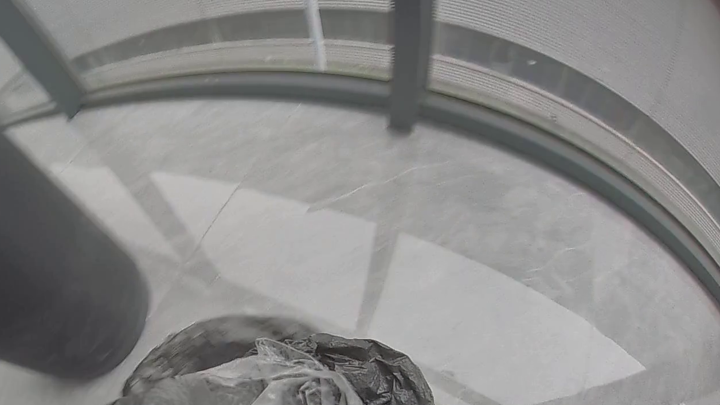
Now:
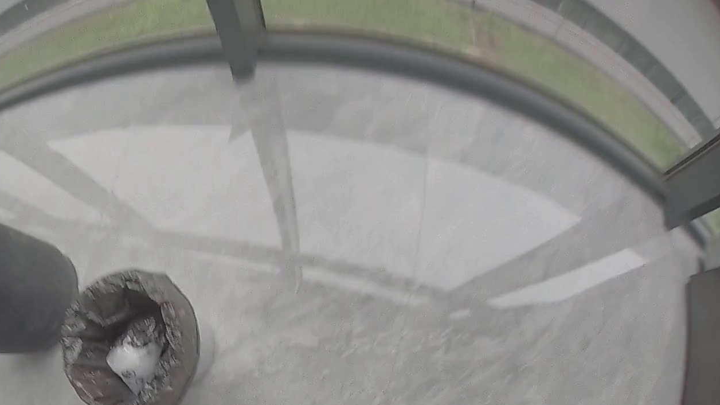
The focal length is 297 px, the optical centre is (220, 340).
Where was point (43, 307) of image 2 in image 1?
[96, 328]
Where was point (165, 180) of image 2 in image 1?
[296, 216]
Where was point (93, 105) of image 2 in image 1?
[215, 115]
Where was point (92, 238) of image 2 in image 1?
[181, 260]
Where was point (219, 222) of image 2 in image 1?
[363, 286]
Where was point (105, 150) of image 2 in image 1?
[222, 163]
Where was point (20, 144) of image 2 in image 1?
[117, 137]
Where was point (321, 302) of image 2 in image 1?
out of view
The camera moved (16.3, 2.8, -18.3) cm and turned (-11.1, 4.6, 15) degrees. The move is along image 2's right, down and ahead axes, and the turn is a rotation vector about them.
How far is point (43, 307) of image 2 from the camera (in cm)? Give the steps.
Same point in image 1: (96, 328)
Lens distortion: too large to triangulate
Estimated depth ≈ 64.1 cm
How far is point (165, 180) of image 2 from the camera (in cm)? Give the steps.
Same point in image 1: (296, 216)
Lens distortion: too large to triangulate
Estimated depth ≈ 67.6 cm
